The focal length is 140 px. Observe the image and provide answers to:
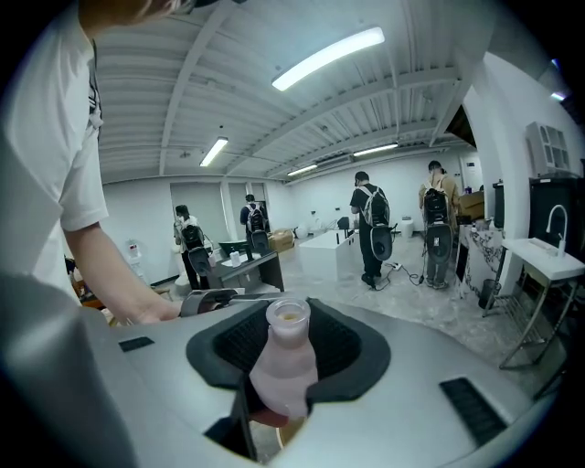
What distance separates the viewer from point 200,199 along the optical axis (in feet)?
12.590

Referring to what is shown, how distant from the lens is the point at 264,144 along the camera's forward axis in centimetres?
276.6

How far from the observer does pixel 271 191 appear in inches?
222.83

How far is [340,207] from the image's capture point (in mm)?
5175

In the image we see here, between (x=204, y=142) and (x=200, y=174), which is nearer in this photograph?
(x=204, y=142)

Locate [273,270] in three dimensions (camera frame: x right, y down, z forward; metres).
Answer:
(-0.197, 0.513, 1.847)

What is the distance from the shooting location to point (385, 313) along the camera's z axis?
1.220 meters

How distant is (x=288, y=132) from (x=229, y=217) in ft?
10.695

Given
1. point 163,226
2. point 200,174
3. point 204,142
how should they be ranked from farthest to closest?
point 200,174 → point 163,226 → point 204,142

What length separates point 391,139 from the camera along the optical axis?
2.780 meters

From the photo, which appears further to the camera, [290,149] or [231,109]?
[290,149]

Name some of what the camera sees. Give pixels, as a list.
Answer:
- small container [285,367]

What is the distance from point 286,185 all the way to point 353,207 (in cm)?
440.5

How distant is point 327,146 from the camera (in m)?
3.554

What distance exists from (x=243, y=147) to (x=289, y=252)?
3199mm

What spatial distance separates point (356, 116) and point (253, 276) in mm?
3542

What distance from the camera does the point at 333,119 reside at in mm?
2260

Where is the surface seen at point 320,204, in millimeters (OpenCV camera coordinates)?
(1357, -1196, 5671)
